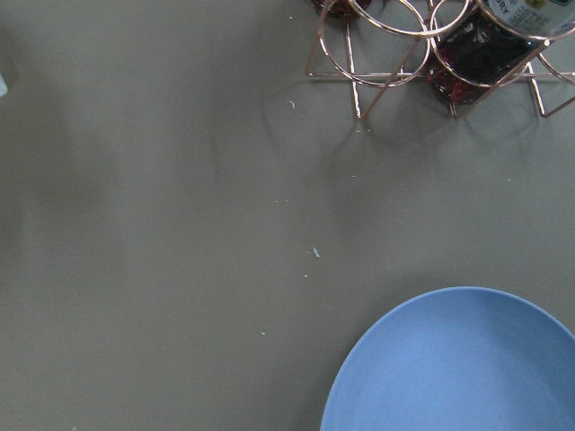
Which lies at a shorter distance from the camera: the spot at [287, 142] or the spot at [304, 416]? The spot at [304, 416].
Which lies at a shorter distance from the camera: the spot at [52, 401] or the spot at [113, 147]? The spot at [52, 401].
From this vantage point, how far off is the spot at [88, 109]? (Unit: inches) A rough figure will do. 13 inches.
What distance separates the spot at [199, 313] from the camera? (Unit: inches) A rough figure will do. 12 inches.
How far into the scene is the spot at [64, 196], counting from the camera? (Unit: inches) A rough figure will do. 12 inches.
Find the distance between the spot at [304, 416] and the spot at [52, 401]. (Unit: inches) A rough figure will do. 7 inches.
